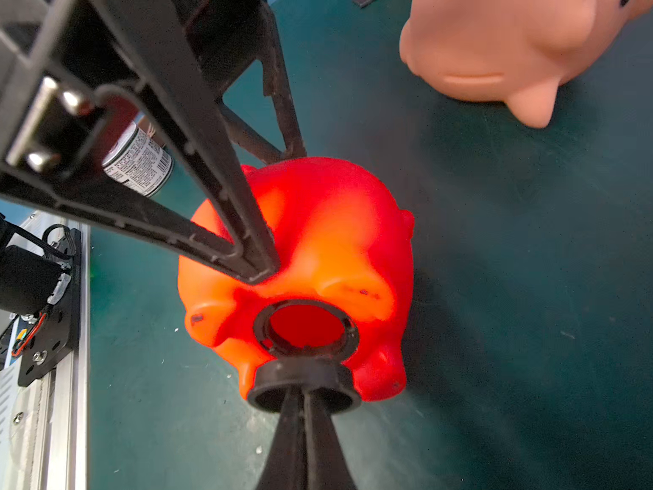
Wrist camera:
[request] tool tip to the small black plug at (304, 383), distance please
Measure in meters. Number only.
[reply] 0.013
